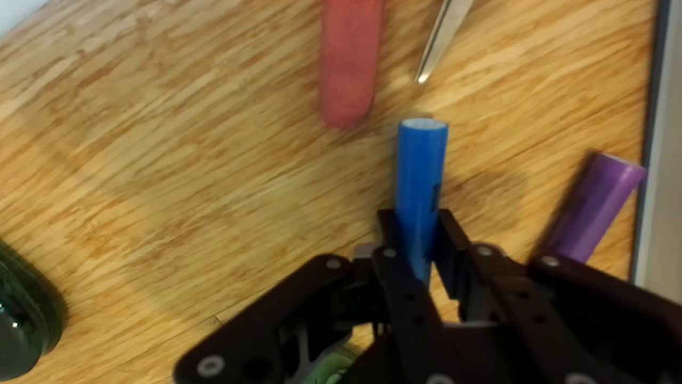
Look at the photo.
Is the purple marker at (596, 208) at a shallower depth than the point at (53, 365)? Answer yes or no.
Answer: yes
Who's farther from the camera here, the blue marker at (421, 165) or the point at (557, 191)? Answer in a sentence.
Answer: Between the blue marker at (421, 165) and the point at (557, 191), the more distant from the lens is the point at (557, 191).
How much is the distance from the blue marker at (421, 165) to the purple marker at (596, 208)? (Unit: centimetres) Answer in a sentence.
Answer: The blue marker at (421, 165) and the purple marker at (596, 208) sit about 8.0 centimetres from each other.
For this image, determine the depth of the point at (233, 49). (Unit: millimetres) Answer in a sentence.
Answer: Along the camera's viewing axis, the point at (233, 49) is 150 millimetres out.
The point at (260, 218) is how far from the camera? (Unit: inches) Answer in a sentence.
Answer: The point at (260, 218) is at a depth of 6.8 inches.
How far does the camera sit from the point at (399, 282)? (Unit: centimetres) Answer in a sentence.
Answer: The estimated depth of the point at (399, 282) from the camera is 10.3 centimetres.
